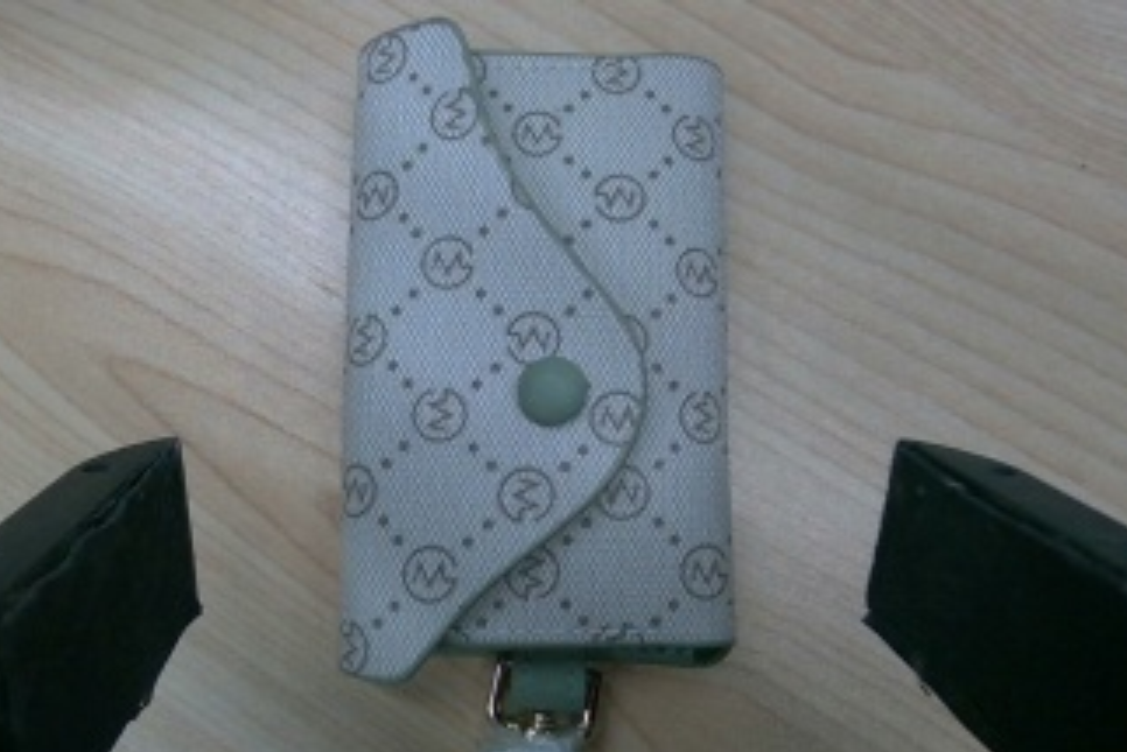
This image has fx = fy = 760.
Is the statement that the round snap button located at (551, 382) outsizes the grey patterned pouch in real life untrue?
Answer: yes
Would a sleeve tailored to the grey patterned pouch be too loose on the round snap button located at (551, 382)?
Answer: yes
